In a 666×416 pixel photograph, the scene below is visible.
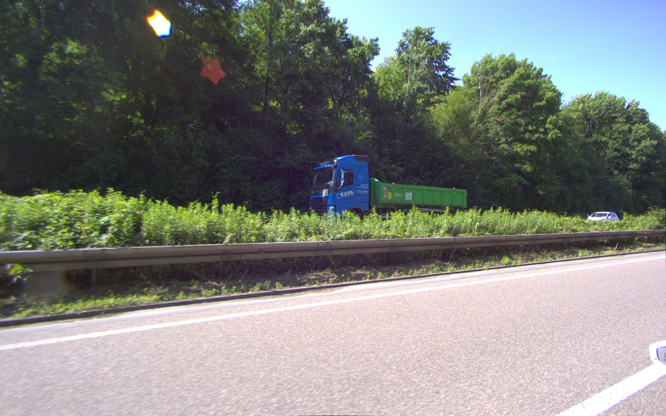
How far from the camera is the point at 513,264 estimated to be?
9732 millimetres

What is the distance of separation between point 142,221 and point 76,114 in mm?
18160

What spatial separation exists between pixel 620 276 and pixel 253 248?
8584mm

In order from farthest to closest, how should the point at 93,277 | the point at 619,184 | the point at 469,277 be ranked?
the point at 619,184 → the point at 469,277 → the point at 93,277

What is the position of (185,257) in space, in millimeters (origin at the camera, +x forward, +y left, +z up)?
(5998, 2640, -784)

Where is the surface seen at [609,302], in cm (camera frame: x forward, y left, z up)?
(566, -453, -147)

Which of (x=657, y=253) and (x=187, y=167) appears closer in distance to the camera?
(x=657, y=253)

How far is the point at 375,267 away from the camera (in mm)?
8012

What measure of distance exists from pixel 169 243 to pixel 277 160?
18337 mm

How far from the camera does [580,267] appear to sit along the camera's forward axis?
9.48 meters

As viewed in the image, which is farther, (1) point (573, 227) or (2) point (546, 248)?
(1) point (573, 227)

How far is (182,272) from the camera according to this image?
21.7ft

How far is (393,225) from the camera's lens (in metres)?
9.07

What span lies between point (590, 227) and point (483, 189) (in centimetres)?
2307

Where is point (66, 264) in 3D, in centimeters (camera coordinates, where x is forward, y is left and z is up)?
(512, 403, -78)

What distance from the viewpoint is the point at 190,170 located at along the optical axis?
71.4ft

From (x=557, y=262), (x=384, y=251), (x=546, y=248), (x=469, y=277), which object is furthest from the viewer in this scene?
(x=546, y=248)

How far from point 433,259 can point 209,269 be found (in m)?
5.72

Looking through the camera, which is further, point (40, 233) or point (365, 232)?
point (365, 232)

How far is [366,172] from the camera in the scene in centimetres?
1685

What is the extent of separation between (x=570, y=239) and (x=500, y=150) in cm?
2704

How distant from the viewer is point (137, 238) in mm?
6077

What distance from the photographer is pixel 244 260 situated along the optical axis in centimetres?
678
